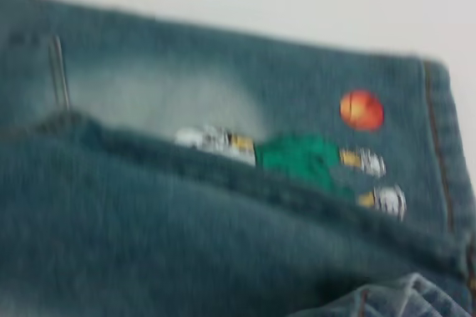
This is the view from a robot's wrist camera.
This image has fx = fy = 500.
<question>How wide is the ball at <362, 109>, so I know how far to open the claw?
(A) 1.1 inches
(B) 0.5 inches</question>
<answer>A</answer>
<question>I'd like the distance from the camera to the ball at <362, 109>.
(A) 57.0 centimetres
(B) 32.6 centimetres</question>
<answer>B</answer>
